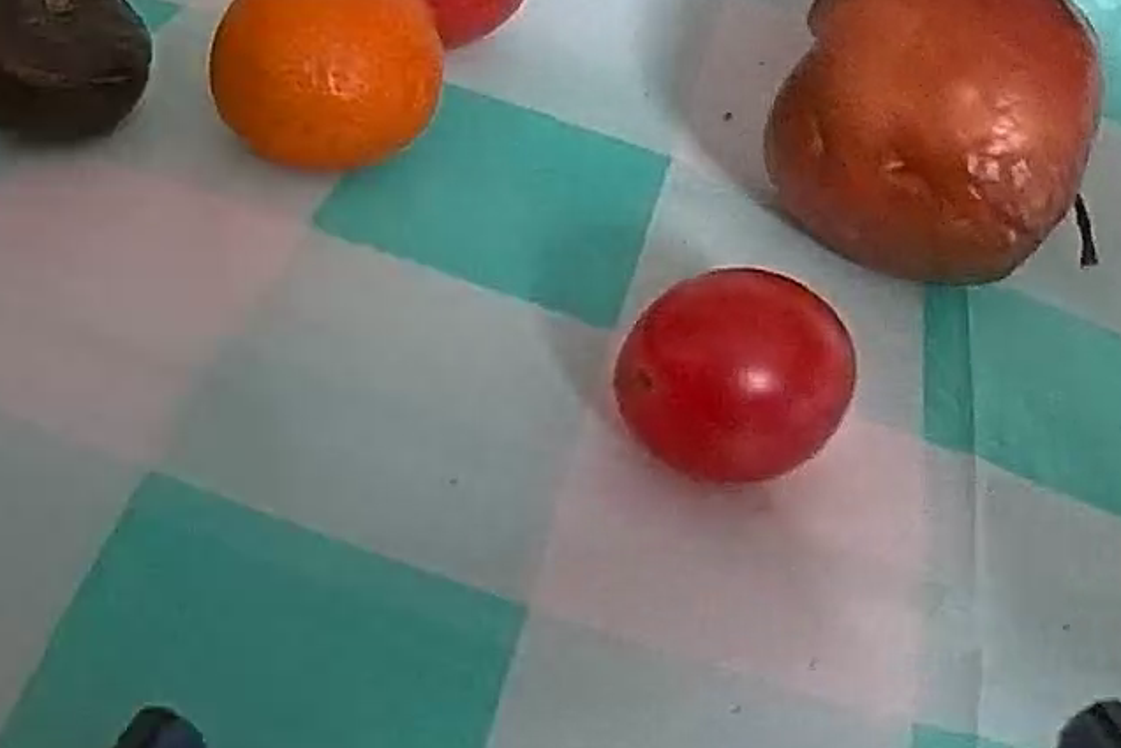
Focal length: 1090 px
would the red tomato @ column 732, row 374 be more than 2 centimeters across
yep

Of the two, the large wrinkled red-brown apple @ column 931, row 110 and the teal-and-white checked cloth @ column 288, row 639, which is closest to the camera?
the teal-and-white checked cloth

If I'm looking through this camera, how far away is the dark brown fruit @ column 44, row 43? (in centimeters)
approx. 16 centimeters

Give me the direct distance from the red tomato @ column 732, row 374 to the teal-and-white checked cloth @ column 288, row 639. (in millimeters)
approx. 68 millimeters

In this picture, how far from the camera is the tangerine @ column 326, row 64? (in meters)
approx. 0.17 meters

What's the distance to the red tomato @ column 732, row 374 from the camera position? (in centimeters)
approx. 15 centimeters

